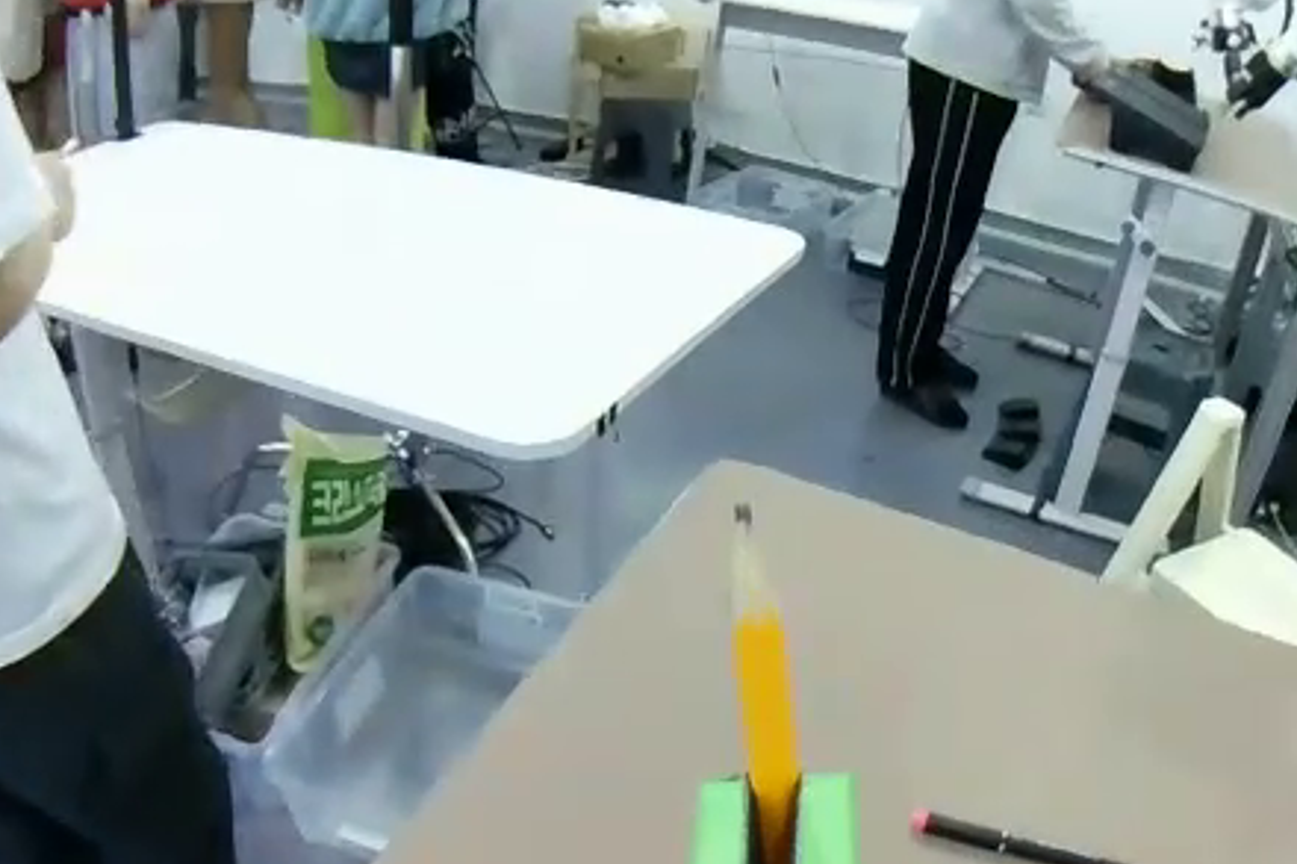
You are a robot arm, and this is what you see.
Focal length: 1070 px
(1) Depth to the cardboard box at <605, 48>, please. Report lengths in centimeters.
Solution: In this image, the depth of the cardboard box at <605, 48> is roughly 369.6 cm.
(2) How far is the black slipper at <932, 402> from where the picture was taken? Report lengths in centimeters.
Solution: The distance between the camera and the black slipper at <932, 402> comes out to 289.2 cm.
